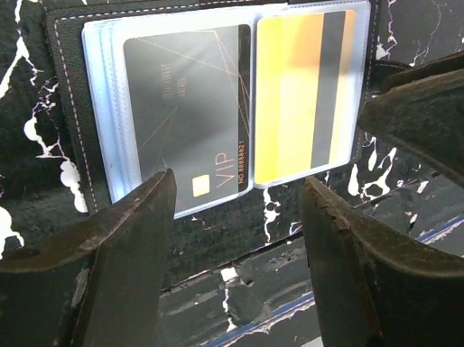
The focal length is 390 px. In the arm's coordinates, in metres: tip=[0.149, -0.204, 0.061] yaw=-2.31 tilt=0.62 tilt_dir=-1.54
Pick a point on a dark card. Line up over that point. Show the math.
Dark card: at (188, 67)
Spot straight below the gripper: (200, 143)
Gap right in the picture ≈ -0.005 m
Gap up in the picture ≈ 0.036 m
Picture right, in the arm's axes = (cos(yaw), sin(yaw)) = (cos(-2.31), sin(-2.31)) = (-0.674, -0.739)
Picture up, in the arm's axes = (-sin(yaw), cos(yaw)) = (0.739, -0.674)
Move = gap right × picture right + gap up × picture up = -0.005 × (-0.674, -0.739) + 0.036 × (0.739, -0.674) = (0.030, -0.021) m
Target = tip + move = (0.149, -0.204) + (0.030, -0.021) = (0.179, -0.225) m
Length of the move = √(0.030² + (-0.021)²) = 0.037 m
Lined up before the move (within 0.02 m)? 0.037 ≥ 0.02, so no
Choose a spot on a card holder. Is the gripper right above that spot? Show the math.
Card holder: at (215, 85)
Spot straight below the gripper: (200, 143)
Gap right in the picture ≈ 0.008 m
Gap up in the picture ≈ 0.027 m
Picture right, in the arm's axes = (cos(yaw), sin(yaw)) = (cos(-2.31), sin(-2.31)) = (-0.674, -0.739)
Picture up, in the arm's axes = (-sin(yaw), cos(yaw)) = (0.739, -0.674)
Move = gap right × picture right + gap up × picture up = 0.008 × (-0.674, -0.739) + 0.027 × (0.739, -0.674) = (0.015, -0.024) m
Target = tip + move = (0.149, -0.204) + (0.015, -0.024) = (0.164, -0.228) m
Length of the move = √(0.015² + (-0.024)²) = 0.028 m
Lined up (within 0.02 m)? 0.028 ≥ 0.02, so no
